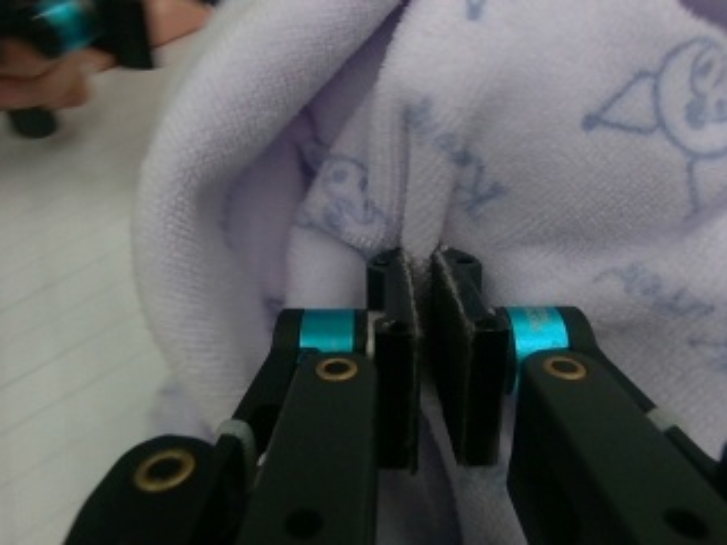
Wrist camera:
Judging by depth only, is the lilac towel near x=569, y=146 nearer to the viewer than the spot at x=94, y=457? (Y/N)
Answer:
Y
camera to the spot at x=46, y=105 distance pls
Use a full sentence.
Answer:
The estimated depth of the spot at x=46, y=105 from the camera is 25.1 cm.
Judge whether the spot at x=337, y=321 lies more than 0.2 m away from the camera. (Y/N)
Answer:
N
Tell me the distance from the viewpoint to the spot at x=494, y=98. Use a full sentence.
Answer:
Looking through the camera, the spot at x=494, y=98 is about 10.4 cm away.
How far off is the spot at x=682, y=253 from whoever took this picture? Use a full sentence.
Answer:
The spot at x=682, y=253 lies at roughly 10.2 cm from the camera.
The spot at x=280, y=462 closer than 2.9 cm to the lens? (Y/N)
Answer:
N
